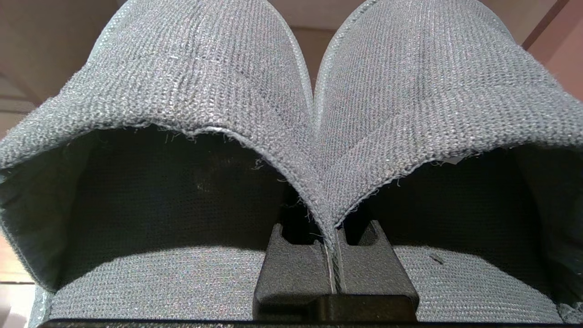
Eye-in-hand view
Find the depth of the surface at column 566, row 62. 50.5 cm
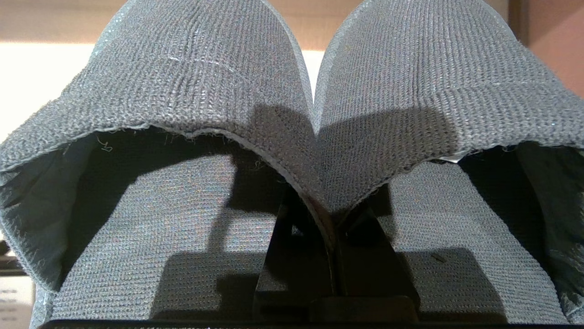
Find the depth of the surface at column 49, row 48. 56.6 cm
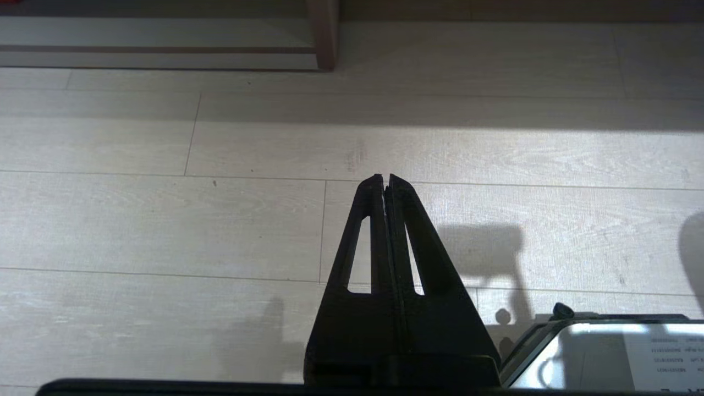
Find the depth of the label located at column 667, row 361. 37.4 cm
